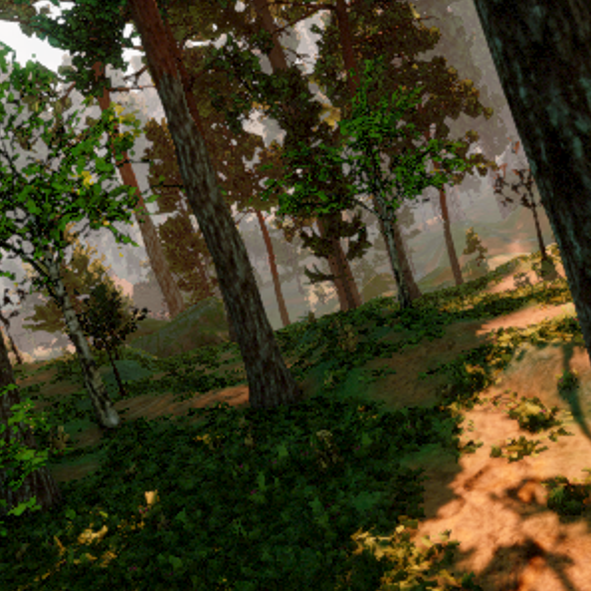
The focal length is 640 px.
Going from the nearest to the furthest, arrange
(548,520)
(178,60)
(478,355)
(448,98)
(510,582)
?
(510,582) → (548,520) → (478,355) → (178,60) → (448,98)

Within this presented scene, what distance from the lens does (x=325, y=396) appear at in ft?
53.8

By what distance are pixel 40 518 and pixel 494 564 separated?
33.1ft

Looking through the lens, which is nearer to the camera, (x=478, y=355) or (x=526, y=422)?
(x=526, y=422)

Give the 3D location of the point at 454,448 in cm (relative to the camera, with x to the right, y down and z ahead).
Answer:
(286, 273, 1206)

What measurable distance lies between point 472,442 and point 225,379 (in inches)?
484

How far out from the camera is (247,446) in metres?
14.8

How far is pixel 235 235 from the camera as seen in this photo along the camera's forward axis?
647 inches

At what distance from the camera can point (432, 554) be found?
949 centimetres

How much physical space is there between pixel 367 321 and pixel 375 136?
655 centimetres

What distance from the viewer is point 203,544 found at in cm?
1166

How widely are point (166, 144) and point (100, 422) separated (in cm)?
4234

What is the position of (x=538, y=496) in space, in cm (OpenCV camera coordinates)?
(353, 289, 984)

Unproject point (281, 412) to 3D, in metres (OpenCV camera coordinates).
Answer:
(-0.39, 2.87, 16.29)

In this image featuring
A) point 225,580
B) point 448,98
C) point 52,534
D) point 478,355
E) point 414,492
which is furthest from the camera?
point 448,98

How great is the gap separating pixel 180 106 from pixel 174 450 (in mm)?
8720

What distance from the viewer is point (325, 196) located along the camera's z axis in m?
19.5

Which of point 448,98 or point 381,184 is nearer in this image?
point 381,184

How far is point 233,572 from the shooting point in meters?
10.4

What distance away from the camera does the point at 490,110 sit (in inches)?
1694

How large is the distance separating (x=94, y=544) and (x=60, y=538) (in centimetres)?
100

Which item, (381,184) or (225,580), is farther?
(381,184)

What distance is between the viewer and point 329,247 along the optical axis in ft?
138
